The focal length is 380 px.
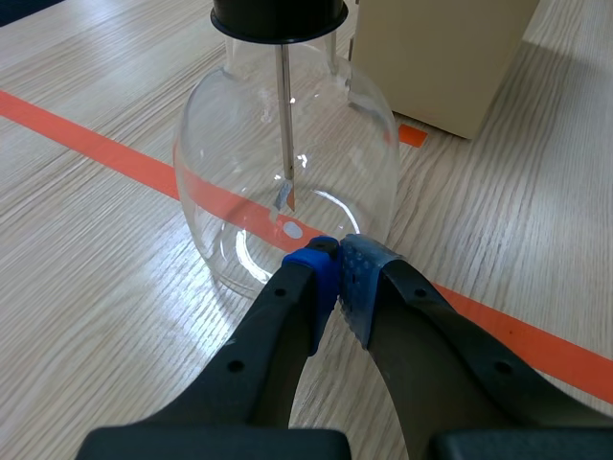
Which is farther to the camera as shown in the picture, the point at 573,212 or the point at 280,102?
the point at 573,212

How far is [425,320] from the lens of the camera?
82 millimetres

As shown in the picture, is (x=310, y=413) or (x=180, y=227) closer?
(x=310, y=413)

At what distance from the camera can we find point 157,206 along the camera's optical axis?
0.713ft

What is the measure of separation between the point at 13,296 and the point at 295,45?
0.18 metres

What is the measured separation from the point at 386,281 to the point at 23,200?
22.6 cm

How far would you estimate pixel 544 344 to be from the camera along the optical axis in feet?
0.56

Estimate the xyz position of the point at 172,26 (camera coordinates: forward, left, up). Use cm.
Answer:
(35.6, 13.0, 20.2)

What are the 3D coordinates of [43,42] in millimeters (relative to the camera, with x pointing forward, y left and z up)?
(334, 238, 175)

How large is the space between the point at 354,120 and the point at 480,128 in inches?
6.86

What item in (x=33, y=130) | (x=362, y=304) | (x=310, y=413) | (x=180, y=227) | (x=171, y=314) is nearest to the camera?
(x=362, y=304)

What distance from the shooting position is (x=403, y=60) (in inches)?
9.49

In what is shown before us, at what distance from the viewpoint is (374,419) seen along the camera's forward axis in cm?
15.0

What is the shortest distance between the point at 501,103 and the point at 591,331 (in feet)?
0.60

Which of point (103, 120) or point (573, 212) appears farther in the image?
point (103, 120)

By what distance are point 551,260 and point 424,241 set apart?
0.219ft

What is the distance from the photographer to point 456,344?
0.238 ft

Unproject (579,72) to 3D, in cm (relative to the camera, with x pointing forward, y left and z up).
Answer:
(31.4, -22.8, 13.9)

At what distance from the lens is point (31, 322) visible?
173mm

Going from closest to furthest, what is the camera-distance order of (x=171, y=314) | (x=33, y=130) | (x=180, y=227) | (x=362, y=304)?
(x=362, y=304) < (x=171, y=314) < (x=180, y=227) < (x=33, y=130)

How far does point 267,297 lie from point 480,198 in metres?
0.18

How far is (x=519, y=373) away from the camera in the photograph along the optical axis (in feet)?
0.21

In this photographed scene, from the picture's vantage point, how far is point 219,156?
127 mm
